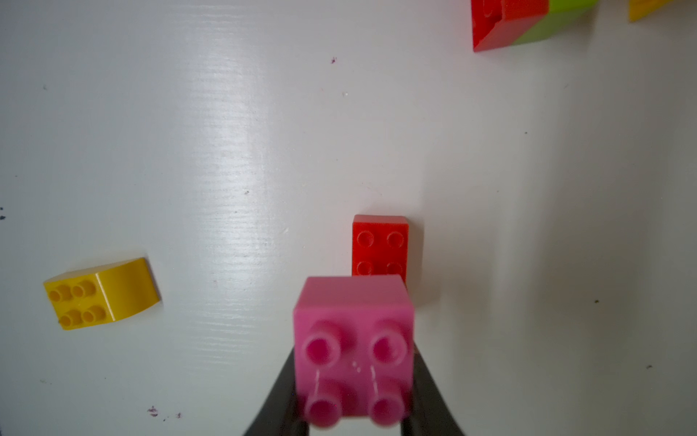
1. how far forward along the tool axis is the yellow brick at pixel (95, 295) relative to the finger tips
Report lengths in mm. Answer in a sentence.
Along where the gripper points, the separation between its tips and the yellow brick at pixel (95, 295) is 50 mm.
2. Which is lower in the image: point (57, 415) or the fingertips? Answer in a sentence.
Point (57, 415) is lower in the image.
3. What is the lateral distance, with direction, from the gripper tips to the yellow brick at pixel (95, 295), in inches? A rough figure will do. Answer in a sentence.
Seen from the wrist camera, the yellow brick at pixel (95, 295) is offset from the fingertips by 6 in left.
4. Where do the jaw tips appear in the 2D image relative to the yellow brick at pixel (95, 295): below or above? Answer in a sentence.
The jaw tips appear below the yellow brick at pixel (95, 295) in the 2D image.
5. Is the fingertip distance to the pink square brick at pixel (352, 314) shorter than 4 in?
yes
